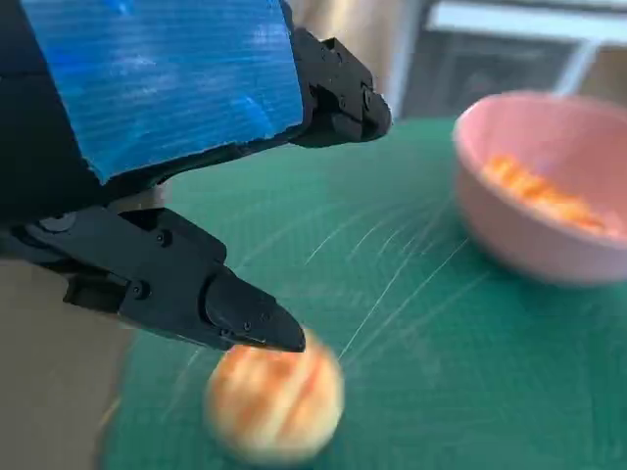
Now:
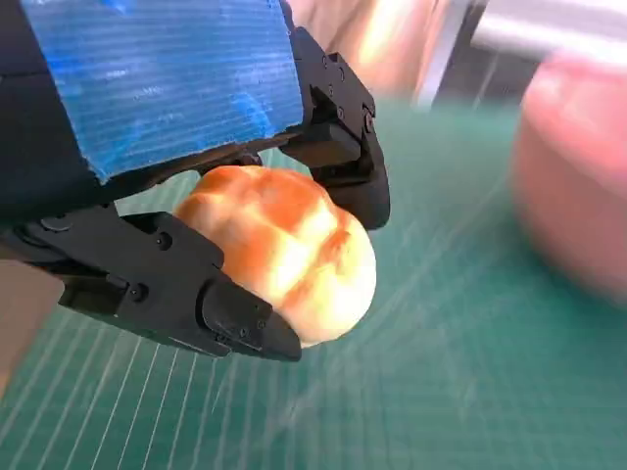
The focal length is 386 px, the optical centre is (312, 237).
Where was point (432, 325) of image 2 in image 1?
[402, 319]
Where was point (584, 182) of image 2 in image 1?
[494, 207]
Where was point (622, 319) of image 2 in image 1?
[545, 292]
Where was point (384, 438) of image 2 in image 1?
[374, 405]
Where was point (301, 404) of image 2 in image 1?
hidden
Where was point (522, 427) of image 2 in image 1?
[469, 383]
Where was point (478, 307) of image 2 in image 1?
[436, 299]
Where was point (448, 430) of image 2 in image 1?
[417, 393]
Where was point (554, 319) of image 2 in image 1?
[494, 300]
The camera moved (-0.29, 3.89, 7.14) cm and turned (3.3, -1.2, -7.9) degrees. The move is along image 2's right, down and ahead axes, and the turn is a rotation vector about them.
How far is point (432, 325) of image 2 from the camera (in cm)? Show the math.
Same point in image 1: (402, 319)
Lens distortion: small
Without the rotation = (402, 319) rotated by (-3.3, 1.2, 7.9) degrees = (398, 355)
Shift in x = 398 - 432 = -34 px
Pixels from centre = 398 - 312 = 86 px
Depth = (focal length * move right - pixels from centre * move ahead) / shift = (386 * (-0.29) - 86 * 7.14) / (-34) = (-111.94 - 614.04) / (-34) = -725.98 / (-34) = 21.4 cm
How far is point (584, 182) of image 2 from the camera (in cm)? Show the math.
Same point in image 1: (494, 207)
Lens distortion: small
Without the rotation = (494, 207) rotated by (-3.3, 1.2, 7.9) degrees = (505, 255)
Shift in x = 505 - 584 = -79 px
Pixels from centre = 505 - 312 = 193 px
Depth = (focal length * move right - pixels from centre * move ahead) / shift = (386 * (-0.29) - 193 * 7.14) / (-79) = (-111.94 - 1378.02) / (-79) = -1489.96 / (-79) = 18.9 cm
